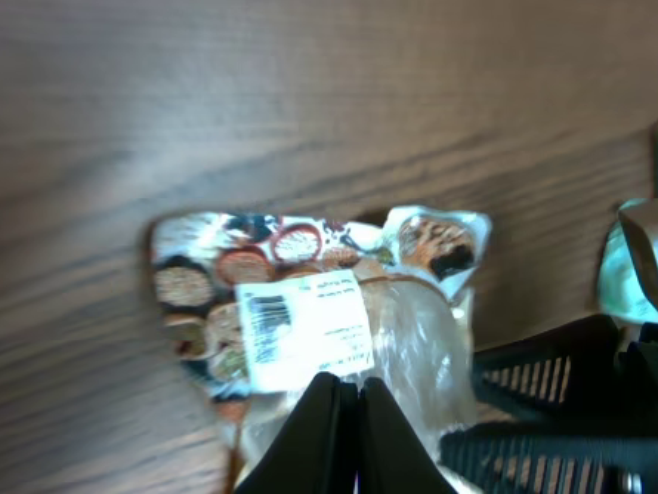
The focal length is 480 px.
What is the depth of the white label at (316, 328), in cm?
18.8
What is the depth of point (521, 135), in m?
0.275
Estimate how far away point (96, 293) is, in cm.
18.1
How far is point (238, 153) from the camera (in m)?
0.202
